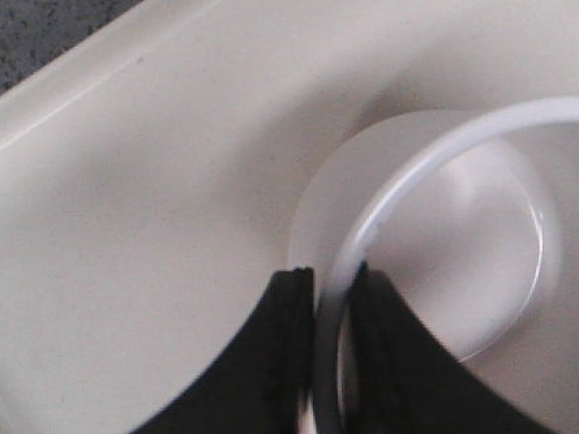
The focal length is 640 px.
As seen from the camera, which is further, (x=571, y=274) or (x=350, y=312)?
(x=571, y=274)

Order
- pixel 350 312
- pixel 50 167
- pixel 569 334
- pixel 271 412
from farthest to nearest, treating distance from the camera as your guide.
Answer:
1. pixel 50 167
2. pixel 569 334
3. pixel 350 312
4. pixel 271 412

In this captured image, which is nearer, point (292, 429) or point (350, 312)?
point (292, 429)

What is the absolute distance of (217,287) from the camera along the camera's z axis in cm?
20.6

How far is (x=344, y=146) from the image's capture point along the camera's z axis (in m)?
0.201

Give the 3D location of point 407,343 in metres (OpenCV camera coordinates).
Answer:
(0.017, 0.018, 0.091)

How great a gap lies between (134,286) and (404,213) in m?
0.087

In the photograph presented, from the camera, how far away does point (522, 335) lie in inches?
7.50

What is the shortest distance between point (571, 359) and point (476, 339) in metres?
0.030

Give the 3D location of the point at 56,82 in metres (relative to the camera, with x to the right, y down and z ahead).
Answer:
(-0.071, -0.041, 0.198)

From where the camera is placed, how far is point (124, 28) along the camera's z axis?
19.7cm

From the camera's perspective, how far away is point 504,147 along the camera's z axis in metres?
0.184

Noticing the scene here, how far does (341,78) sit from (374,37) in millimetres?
18

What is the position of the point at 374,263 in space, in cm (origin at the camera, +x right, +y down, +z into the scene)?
(2.6, 1.4, 19.6)

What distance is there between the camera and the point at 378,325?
9.6 centimetres

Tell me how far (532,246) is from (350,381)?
106 millimetres

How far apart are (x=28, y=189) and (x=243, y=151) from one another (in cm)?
6.7

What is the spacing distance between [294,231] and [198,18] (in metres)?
0.075

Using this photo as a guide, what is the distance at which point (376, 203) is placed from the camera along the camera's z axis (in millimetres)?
106

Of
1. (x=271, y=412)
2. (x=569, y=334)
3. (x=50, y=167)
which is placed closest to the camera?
(x=271, y=412)

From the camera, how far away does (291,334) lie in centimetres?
9.5

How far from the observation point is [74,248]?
205mm

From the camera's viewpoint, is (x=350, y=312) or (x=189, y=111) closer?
(x=350, y=312)
